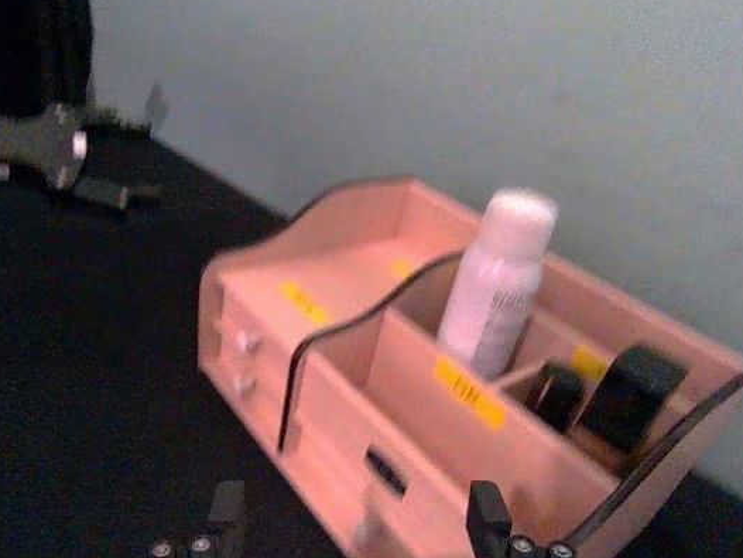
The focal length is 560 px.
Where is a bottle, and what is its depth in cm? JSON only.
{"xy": [499, 273], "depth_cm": 28.8}
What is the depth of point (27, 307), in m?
0.462
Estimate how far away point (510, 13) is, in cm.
42.8
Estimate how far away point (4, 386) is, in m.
0.384
